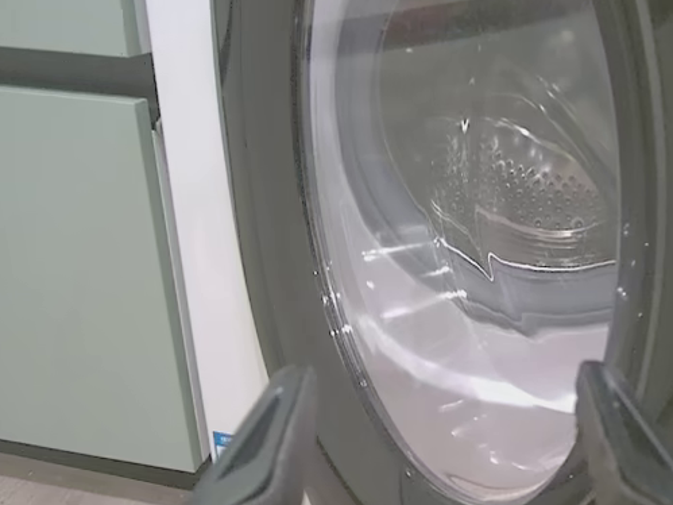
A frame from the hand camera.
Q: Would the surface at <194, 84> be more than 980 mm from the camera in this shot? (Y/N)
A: N
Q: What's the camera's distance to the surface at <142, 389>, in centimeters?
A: about 69.1 cm
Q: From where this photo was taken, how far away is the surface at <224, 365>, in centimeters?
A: about 64.3 cm
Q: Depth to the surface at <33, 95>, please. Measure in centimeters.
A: about 57.1 cm
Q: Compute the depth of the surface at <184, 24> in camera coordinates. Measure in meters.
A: about 0.503 m
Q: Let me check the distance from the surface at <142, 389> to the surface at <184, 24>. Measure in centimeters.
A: about 35.8 cm
